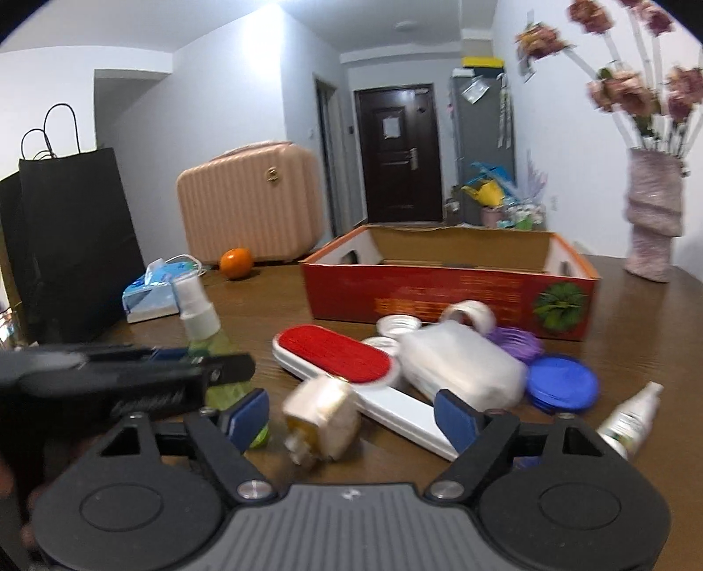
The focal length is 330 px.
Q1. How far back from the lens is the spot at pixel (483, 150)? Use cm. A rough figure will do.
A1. 249cm

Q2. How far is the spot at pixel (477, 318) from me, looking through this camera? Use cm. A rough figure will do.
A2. 28cm

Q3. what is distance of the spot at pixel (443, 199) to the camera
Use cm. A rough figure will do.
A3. 437cm

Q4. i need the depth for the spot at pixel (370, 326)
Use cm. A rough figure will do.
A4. 37cm

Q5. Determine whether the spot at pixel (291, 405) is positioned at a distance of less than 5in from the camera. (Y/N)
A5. N

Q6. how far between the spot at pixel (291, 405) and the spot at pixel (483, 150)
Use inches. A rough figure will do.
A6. 119in

